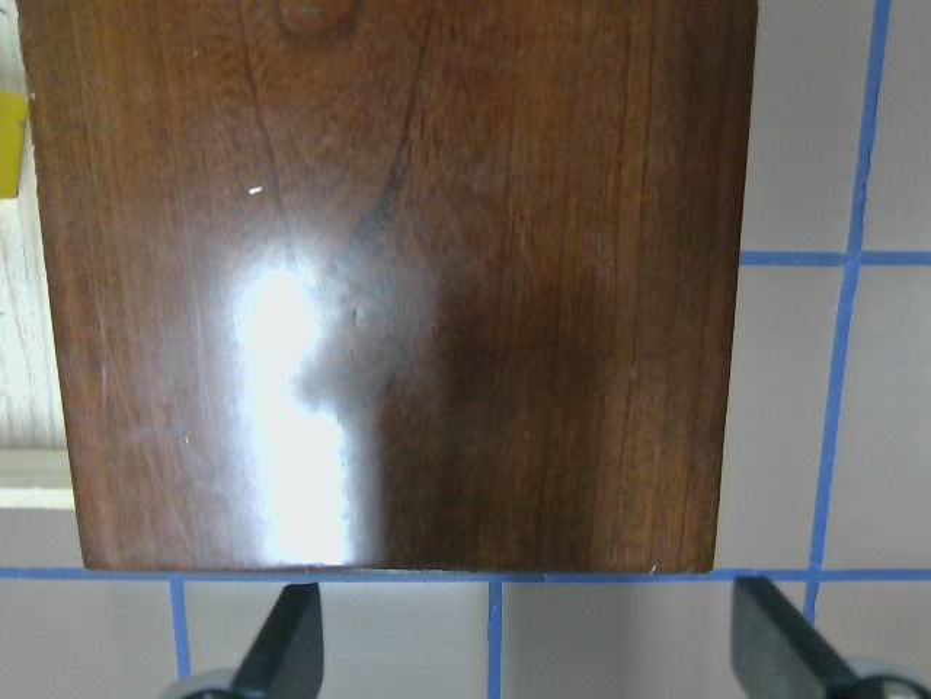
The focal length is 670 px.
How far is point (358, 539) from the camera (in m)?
0.27
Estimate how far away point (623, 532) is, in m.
0.27
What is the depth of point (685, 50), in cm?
23.6
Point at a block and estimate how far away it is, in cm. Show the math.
Position in the image: (10, 140)
Edges: (14, 92), (14, 198)
Apparent size = 198 − 92 = 106 px
True size ≈ 5.0 cm
Depth = focal length × true size / apparent size = 670 × 5.0 / 106 = 31.6 cm
